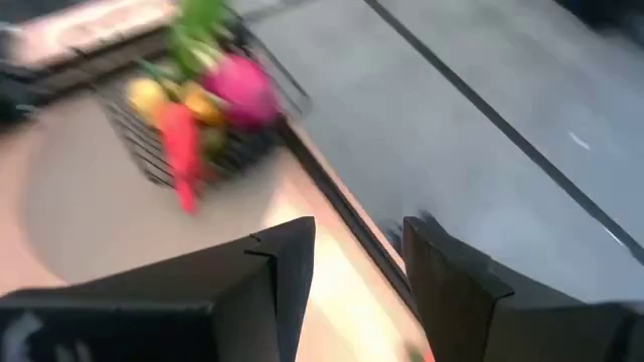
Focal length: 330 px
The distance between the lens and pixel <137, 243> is 45.6 centimetres.
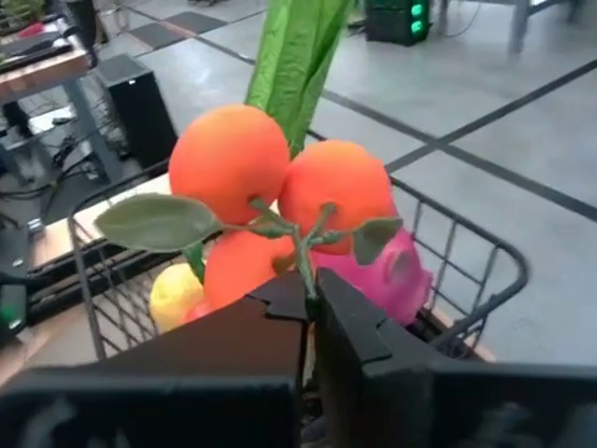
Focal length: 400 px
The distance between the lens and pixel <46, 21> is 200.6 centimetres.
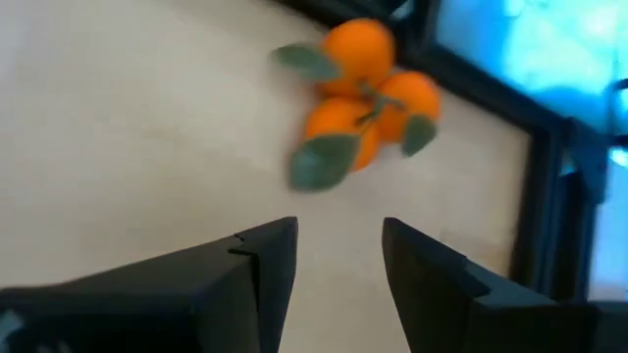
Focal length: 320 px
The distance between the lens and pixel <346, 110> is 17.5 centimetres.
